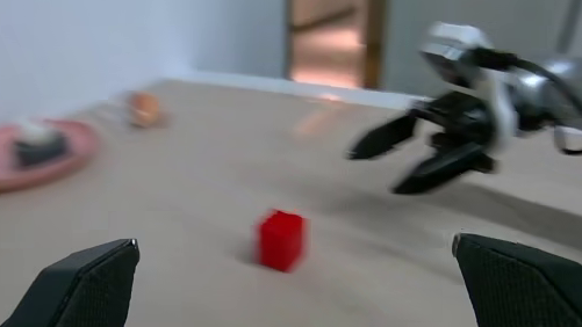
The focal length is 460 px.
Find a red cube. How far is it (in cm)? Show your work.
Location: (281, 246)
Edge pixels: (275, 268), (287, 213)
Size in pixels = √((287 - 275)² + (268 - 213)²) = 56 px
Real size ≈ 4.6 cm
Distance = focal length × real size / size in pixels = 460 × 4.6 / 56 = 37.8 cm
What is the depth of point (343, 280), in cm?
35.7
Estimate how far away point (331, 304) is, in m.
0.335
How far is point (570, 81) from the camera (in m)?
0.347
